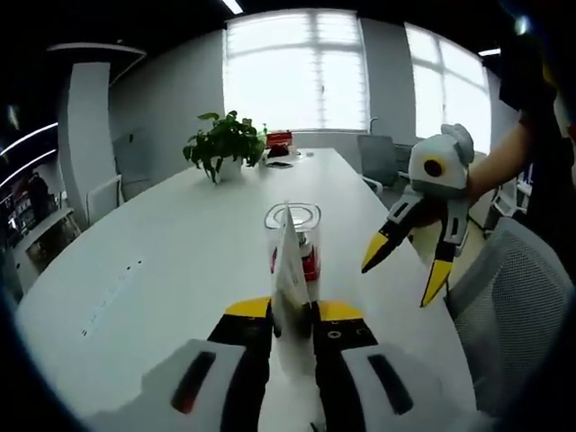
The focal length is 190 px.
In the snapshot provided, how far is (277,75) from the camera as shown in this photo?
183.8cm

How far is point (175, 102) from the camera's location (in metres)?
1.91

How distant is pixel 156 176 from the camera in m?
2.38

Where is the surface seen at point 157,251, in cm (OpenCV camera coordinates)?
(-32.0, 8.6, 36.4)

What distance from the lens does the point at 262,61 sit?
175.6 cm

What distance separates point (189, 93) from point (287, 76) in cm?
132.0

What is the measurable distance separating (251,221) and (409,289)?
1.272ft

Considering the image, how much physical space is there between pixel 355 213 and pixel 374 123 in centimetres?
200.1

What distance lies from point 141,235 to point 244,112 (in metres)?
2.12

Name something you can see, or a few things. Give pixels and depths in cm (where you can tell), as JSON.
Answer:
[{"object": "tube", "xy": [289, 269]}, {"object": "potted plant", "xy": [225, 143], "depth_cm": 71.6}, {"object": "bottle", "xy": [304, 241], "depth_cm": 13.9}]

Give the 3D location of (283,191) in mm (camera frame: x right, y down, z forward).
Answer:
(-34, -85, 670)

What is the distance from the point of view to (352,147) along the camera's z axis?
2137 mm

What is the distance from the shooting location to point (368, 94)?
1.80 m

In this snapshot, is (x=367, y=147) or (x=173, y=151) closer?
(x=367, y=147)

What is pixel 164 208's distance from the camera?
0.60 m

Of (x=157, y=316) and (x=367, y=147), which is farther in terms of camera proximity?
(x=367, y=147)

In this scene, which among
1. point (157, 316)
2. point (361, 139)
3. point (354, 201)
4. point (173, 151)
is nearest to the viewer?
point (157, 316)

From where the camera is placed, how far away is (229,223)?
476 mm
